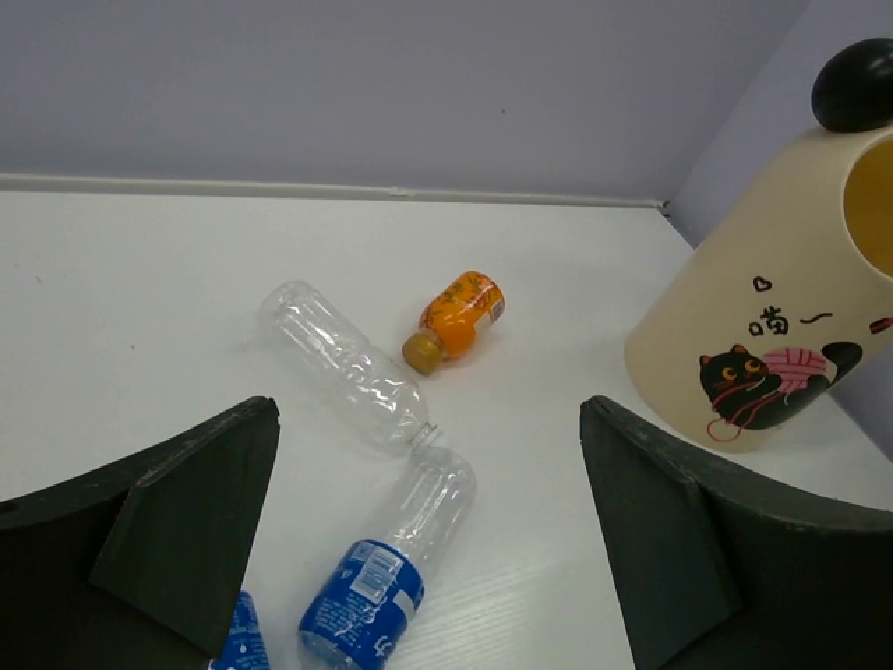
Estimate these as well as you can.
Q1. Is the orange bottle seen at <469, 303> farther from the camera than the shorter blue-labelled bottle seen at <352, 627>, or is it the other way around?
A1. The orange bottle is the more distant one.

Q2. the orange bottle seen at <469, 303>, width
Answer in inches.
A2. I'd say 2.3 inches.

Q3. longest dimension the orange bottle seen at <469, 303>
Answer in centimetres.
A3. Roughly 12.2 centimetres.

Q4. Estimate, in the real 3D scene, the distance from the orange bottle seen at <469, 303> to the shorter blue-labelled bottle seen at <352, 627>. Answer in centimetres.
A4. Around 31.7 centimetres, point to point.

